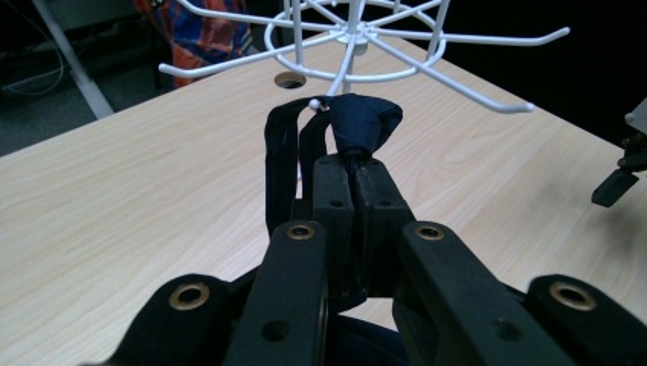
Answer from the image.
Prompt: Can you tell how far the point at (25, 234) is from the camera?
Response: 323 mm

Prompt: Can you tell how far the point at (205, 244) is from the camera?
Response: 326 mm

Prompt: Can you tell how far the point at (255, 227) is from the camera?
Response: 341 mm

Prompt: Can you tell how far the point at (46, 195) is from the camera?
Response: 354 mm

